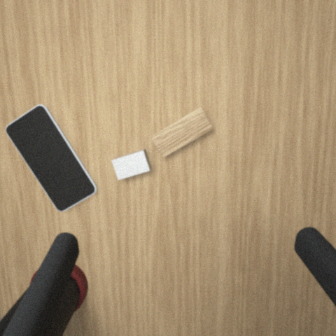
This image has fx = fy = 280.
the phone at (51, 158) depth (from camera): 0.412m
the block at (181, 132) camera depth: 0.387m
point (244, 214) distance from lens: 0.427m
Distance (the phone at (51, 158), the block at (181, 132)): 0.195m
